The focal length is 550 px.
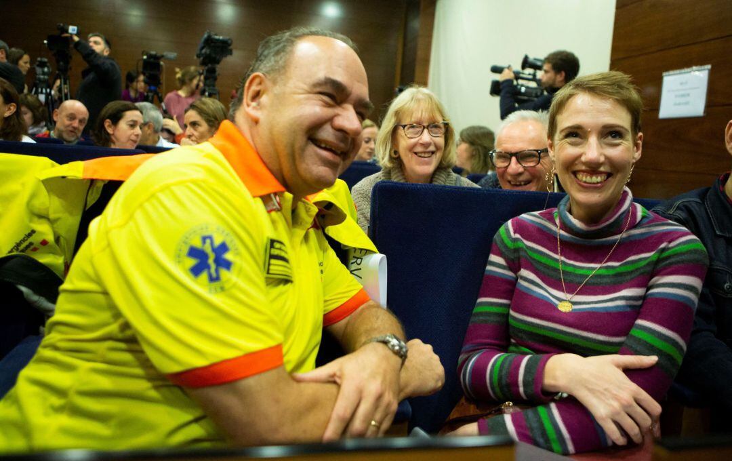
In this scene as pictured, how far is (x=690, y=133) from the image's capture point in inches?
125

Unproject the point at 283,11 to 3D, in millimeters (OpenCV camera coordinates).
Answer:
(-1385, -3688, 9273)

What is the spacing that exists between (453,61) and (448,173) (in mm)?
5690

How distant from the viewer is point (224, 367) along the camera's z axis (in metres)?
0.69

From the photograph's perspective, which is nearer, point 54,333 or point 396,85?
point 54,333

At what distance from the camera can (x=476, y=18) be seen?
7.04 meters

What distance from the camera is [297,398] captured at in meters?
0.76

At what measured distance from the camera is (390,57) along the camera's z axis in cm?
968

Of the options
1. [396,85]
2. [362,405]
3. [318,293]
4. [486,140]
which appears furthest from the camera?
[396,85]

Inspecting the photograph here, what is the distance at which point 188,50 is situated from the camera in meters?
8.95

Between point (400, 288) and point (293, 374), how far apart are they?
2.05ft

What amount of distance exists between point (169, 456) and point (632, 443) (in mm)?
994

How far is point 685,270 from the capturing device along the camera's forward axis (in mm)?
1100

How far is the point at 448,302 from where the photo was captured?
1422 mm

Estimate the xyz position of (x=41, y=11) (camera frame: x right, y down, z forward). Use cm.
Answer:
(-489, -330, 830)

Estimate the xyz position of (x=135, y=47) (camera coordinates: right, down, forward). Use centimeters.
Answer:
(-367, -291, 876)

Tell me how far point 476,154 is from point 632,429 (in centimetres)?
309

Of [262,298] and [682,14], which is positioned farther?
[682,14]

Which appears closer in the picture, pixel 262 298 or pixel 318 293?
pixel 262 298

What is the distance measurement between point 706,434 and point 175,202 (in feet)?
2.09

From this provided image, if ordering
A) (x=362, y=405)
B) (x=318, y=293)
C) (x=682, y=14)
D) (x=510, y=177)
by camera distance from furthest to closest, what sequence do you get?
(x=682, y=14) > (x=510, y=177) > (x=318, y=293) > (x=362, y=405)

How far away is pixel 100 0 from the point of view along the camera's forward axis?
853cm

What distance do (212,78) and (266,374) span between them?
18.1 feet
